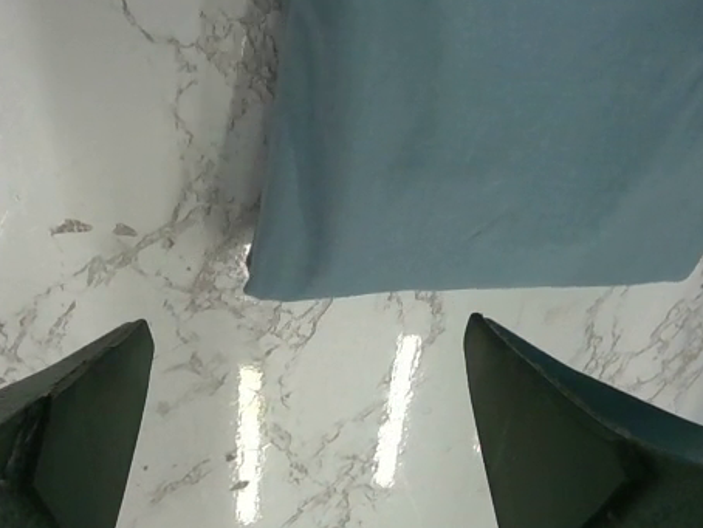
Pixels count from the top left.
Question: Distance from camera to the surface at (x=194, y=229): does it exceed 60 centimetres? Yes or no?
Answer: No.

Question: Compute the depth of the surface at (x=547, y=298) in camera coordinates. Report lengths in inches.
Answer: 14.4 inches.

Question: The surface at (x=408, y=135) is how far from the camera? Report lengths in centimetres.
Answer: 24.3 centimetres.

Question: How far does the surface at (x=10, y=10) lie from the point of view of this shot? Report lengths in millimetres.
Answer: 186 millimetres.

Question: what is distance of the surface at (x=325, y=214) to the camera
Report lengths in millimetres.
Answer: 247 millimetres.

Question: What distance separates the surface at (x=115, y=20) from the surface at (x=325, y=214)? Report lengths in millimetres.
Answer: 105 millimetres.

